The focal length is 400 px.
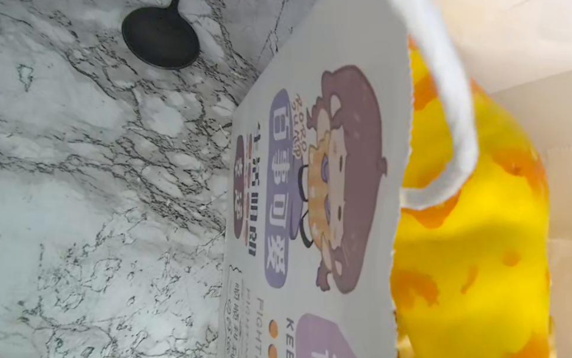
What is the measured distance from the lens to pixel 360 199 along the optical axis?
9.1 centimetres

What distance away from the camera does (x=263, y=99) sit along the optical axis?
0.211 m

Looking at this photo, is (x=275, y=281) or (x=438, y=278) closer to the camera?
(x=438, y=278)

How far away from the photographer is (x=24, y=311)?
0.301 meters

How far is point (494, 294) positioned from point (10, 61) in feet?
1.048

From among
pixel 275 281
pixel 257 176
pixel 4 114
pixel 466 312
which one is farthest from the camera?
pixel 4 114

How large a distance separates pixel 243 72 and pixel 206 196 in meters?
0.100

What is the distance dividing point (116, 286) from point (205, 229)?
0.069m

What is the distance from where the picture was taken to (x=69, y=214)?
0.309 metres

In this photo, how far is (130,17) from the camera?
1.046 ft

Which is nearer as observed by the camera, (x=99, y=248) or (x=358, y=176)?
(x=358, y=176)

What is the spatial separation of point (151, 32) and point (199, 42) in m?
0.032

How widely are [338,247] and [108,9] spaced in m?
0.285

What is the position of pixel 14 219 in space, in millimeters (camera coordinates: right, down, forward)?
(-167, 25, 301)

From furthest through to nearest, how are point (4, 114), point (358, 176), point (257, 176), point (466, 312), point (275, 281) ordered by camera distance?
point (4, 114)
point (257, 176)
point (275, 281)
point (466, 312)
point (358, 176)

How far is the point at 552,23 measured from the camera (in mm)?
120

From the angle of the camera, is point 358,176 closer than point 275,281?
Yes

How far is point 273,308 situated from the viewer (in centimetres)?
16.9

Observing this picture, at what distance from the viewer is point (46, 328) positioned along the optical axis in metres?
0.303

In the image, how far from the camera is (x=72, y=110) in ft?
1.024

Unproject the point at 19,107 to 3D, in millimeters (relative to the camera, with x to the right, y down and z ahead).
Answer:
(-164, -42, 304)

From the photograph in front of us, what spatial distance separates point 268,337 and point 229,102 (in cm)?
21.1

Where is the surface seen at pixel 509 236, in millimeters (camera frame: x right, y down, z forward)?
(73, 18, 115)
